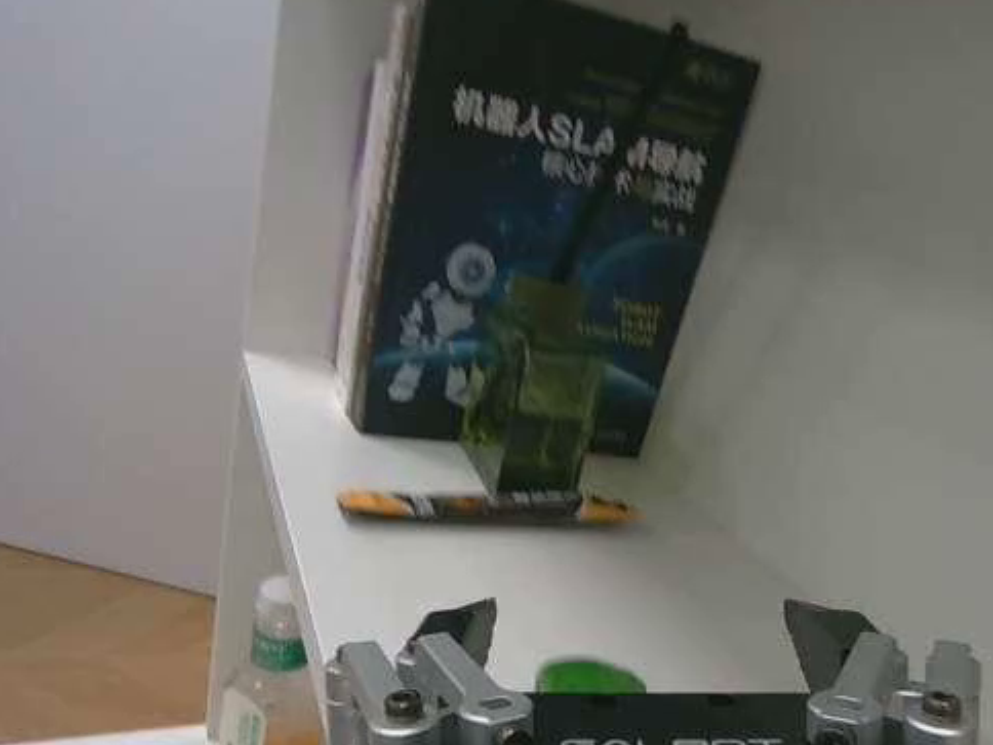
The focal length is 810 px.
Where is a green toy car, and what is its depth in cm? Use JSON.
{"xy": [583, 676], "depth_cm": 27.2}
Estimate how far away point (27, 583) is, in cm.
197.6
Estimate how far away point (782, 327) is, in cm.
43.5
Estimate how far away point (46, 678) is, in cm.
168.0
